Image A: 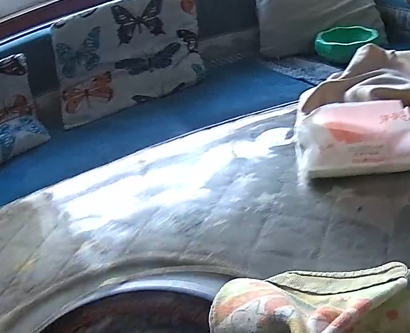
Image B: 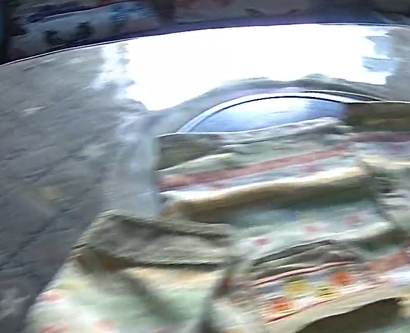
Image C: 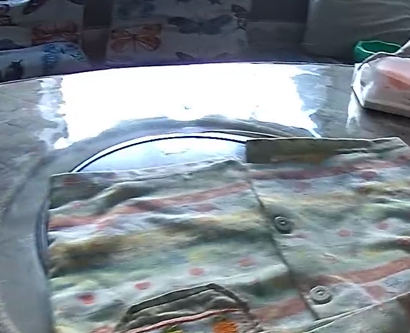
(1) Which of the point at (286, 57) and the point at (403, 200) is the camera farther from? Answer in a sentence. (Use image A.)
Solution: The point at (286, 57) is deeper.
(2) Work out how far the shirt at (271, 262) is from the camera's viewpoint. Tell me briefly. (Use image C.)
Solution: Looks like 27.3 centimeters.
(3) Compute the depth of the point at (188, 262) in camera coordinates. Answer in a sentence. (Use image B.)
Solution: That's 26.2 centimeters.
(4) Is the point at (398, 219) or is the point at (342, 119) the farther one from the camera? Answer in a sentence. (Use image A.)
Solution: The point at (342, 119) sits farther back.
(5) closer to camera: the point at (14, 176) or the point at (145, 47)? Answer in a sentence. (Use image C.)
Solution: The nearer one is the point at (14, 176).
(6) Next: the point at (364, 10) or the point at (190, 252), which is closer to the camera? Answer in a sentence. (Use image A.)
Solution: The closer one is the point at (190, 252).
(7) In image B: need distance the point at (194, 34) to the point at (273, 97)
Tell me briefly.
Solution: roughly 22.6 centimeters
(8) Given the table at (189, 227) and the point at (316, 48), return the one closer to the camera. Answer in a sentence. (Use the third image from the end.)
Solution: The table at (189, 227) is nearer.
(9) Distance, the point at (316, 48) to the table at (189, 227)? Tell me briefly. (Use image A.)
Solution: Roughly 147.0 centimeters in a straight line.
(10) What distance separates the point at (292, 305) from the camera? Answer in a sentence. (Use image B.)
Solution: I'd say 22.9 centimeters.
